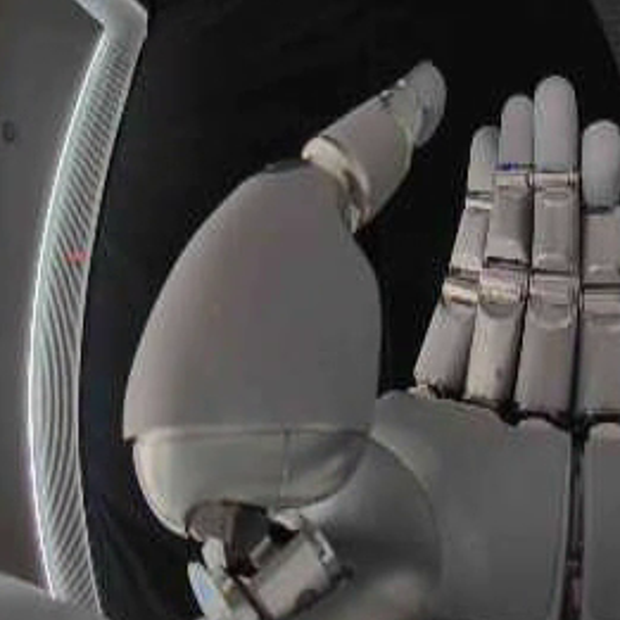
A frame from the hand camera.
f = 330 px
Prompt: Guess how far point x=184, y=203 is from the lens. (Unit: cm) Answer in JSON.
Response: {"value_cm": 101.4}

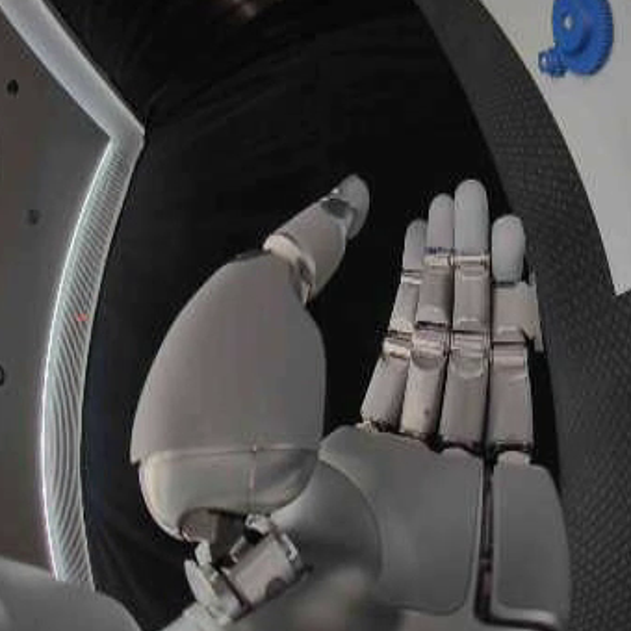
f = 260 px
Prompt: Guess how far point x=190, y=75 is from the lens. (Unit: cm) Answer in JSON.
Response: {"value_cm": 110.9}

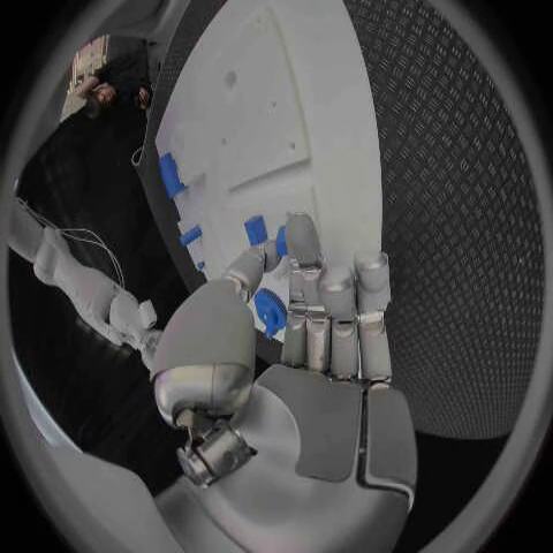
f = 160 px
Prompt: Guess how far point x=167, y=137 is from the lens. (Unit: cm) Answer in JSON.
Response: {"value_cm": 19.2}

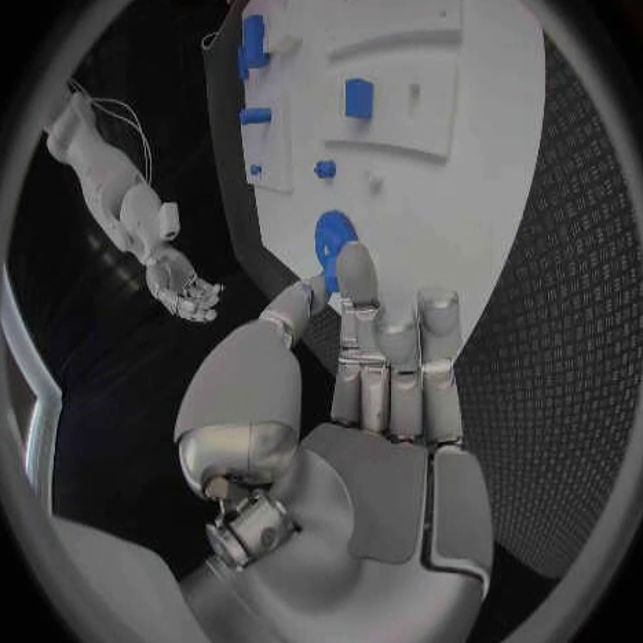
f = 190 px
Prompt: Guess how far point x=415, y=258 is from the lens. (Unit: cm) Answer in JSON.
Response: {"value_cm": 13.0}

